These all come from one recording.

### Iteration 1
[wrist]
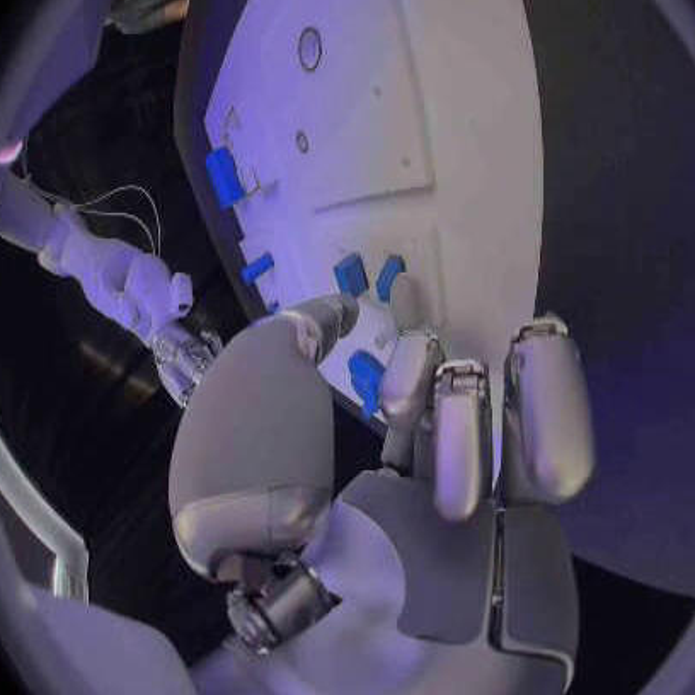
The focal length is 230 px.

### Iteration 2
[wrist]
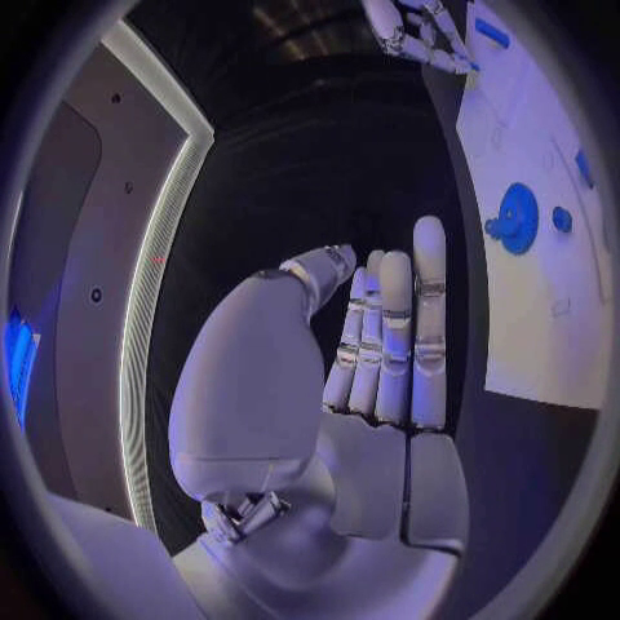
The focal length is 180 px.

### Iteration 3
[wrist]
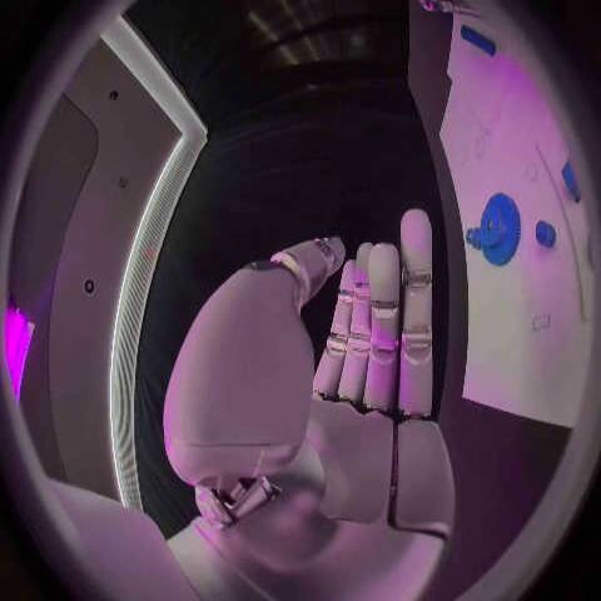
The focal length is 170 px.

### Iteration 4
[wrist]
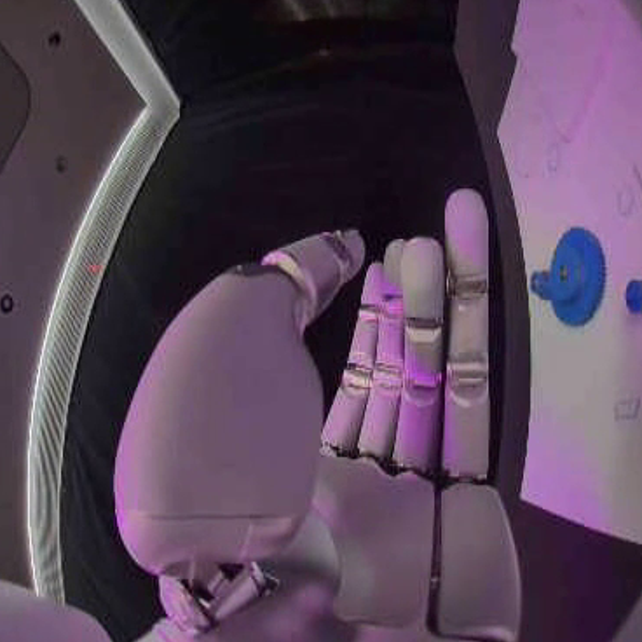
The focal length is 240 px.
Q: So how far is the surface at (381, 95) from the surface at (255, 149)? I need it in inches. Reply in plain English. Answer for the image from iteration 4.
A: Roughly 20.8 inches in a straight line.
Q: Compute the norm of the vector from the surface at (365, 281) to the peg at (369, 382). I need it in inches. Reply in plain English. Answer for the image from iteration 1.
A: ~3.8 inches
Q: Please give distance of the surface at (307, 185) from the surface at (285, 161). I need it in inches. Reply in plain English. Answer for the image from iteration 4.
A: About 5.9 inches, straight-line.
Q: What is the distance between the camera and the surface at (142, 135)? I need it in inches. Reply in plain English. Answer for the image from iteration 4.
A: It's roughly 39.0 inches from the lens.
